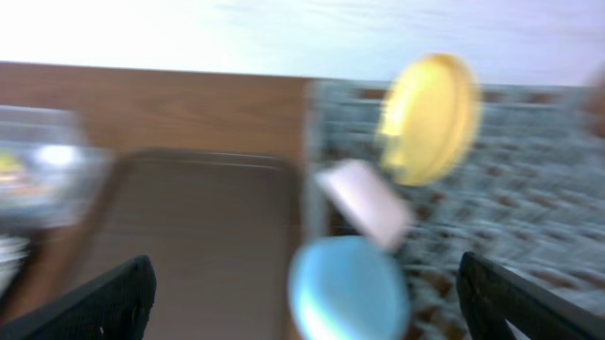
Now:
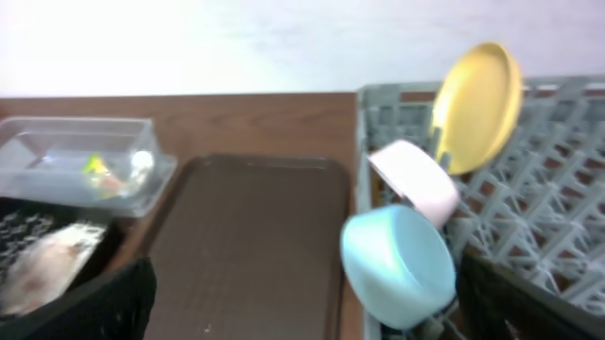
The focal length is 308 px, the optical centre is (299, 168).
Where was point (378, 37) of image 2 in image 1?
[332, 23]
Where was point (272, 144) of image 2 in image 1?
[218, 137]
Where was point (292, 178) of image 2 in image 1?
[240, 179]
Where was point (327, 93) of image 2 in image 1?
[277, 78]
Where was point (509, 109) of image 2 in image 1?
[457, 133]
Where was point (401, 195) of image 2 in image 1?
[352, 222]
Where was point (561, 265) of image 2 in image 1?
hidden
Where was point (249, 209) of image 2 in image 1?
[194, 215]
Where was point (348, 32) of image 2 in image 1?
[301, 15]
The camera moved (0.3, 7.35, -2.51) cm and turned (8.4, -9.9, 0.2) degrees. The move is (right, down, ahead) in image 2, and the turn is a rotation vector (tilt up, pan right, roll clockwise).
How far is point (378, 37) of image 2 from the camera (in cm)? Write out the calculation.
Same point in image 1: (332, 23)
Lens distortion: small
With the camera's turn undone = (332, 23) rotated by (-8.4, 9.9, -0.2) degrees = (384, 71)
Parallax in y = 71 - 37 = 34 px
Pixels from centre = 71 - 168 = -97 px
Depth = (focal length * move down - pixels from centre * move ahead) / parallax = (308 * 7.35 - (-97) * (-2.51)) / 34 = (2263.8 - 243.47) / 34 = 2020.33 / 34 = 59.4 cm
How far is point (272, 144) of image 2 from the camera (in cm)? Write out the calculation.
Same point in image 1: (218, 137)
Lens distortion: small
With the camera's turn undone = (218, 137) rotated by (-8.4, 9.9, -0.2) degrees = (273, 183)
Parallax in y = 183 - 144 = 39 px
Pixels from centre = 183 - 168 = 15 px
Depth = (focal length * move down - pixels from centre * move ahead) / parallax = (308 * 7.35 - 15 * (-2.51)) / 39 = (2263.8 - (-37.65)) / 39 = 2301.45 / 39 = 59.0 cm
